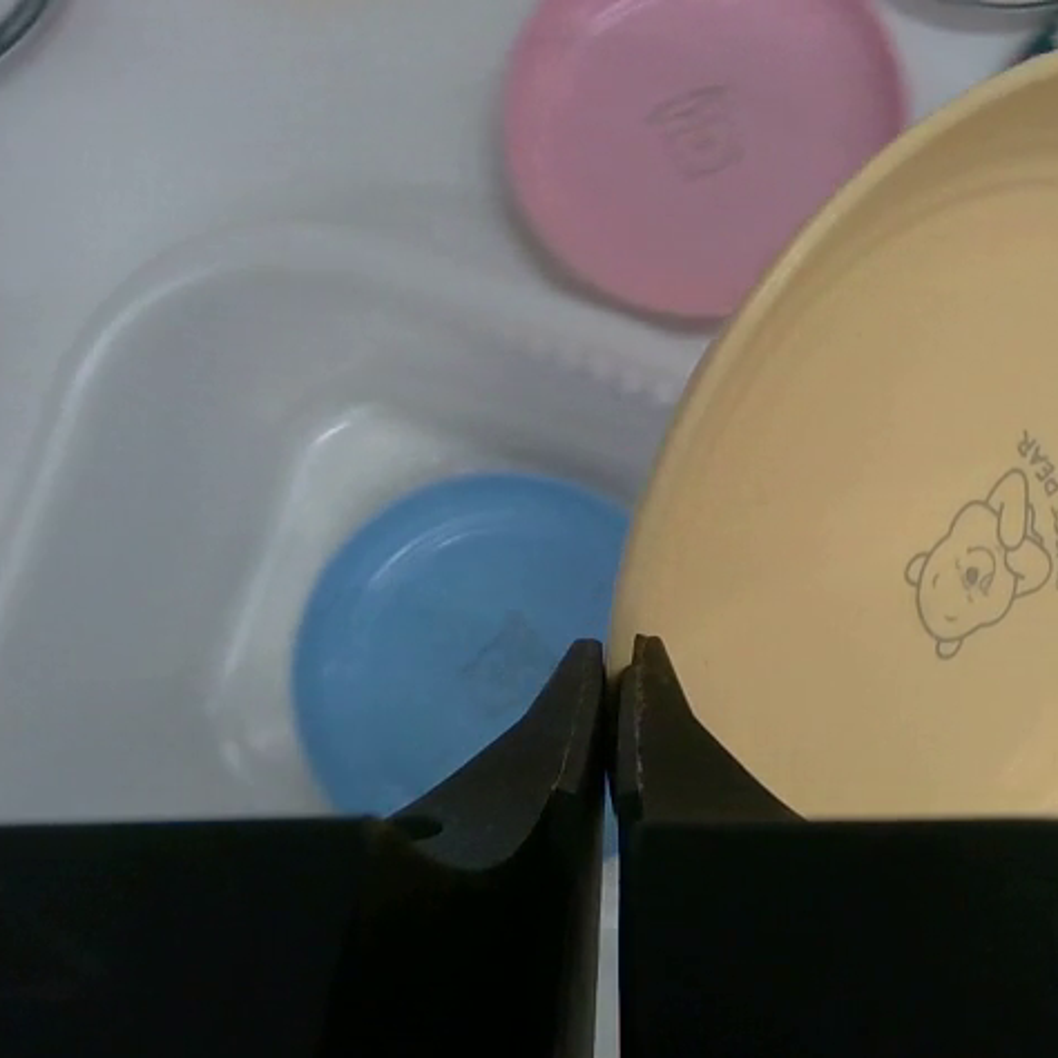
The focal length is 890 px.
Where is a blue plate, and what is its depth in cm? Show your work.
Location: (451, 603)
Edges: (306, 754), (579, 487)
Apparent size = √((579 - 306)² + (754 - 487)²) = 382 px
True size ≈ 17.9 cm
Depth = focal length · true size / apparent size = 890 · 17.9 / 382 = 41.7 cm
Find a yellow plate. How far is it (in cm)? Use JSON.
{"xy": [996, 530], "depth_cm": 17.5}
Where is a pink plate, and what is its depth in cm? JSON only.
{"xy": [679, 132], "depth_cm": 44.1}
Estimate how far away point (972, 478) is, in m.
0.169
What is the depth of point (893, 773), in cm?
18.4
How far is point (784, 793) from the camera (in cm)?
17.4
